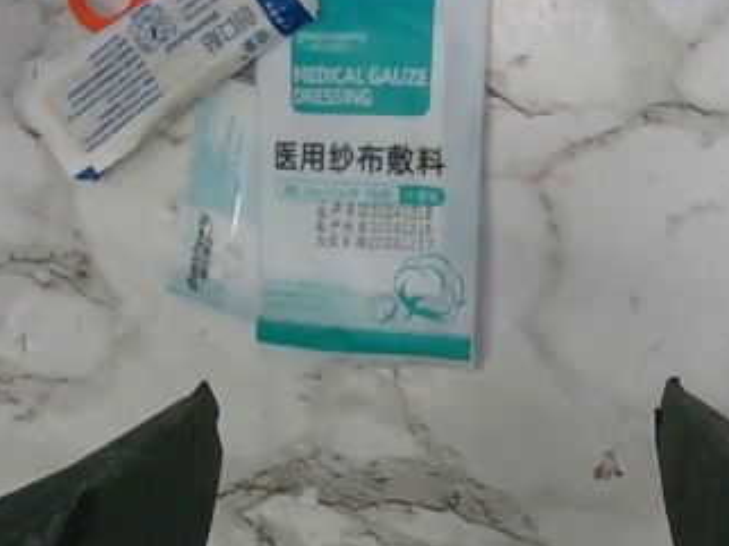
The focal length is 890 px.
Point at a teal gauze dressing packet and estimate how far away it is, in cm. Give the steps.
Location: (372, 94)
Edges: (260, 155), (482, 163)
Apparent size = √((482 − 260)² + (163 − 155)²) = 222 px
True size ≈ 5.7 cm
Depth = focal length × true size / apparent size = 890 × 5.7 / 222 = 22.9 cm
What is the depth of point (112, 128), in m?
0.230
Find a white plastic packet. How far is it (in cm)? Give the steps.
Location: (218, 245)
Edges: (211, 304), (247, 85)
Apparent size = √((247 − 211)² + (304 − 85)²) = 222 px
True size ≈ 5.9 cm
Depth = focal length × true size / apparent size = 890 × 5.9 / 222 = 23.7 cm
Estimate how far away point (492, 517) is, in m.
0.235
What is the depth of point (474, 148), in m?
0.215
